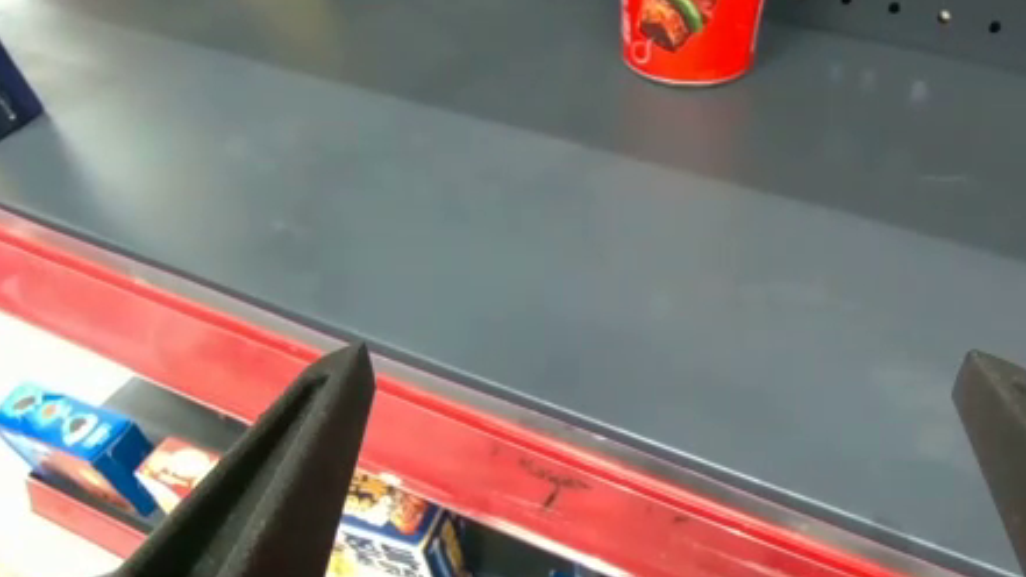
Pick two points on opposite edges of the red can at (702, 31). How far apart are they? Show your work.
Real size: about 6.7 cm
Edge pixels: (622, 31), (757, 31)
Apparent size = 757 - 622 = 135 px
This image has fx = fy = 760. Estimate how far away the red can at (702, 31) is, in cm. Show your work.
Depth = focal length * real size / apparent size = 760 * 6.7 / 135 = 37.7 cm
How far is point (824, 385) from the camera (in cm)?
26.6
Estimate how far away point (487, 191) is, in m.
0.325
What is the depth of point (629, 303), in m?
0.287
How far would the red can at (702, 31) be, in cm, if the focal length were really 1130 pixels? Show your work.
Depth = focal length * real size / apparent size = 1130 * 6.7 / 135 = 56.1 cm
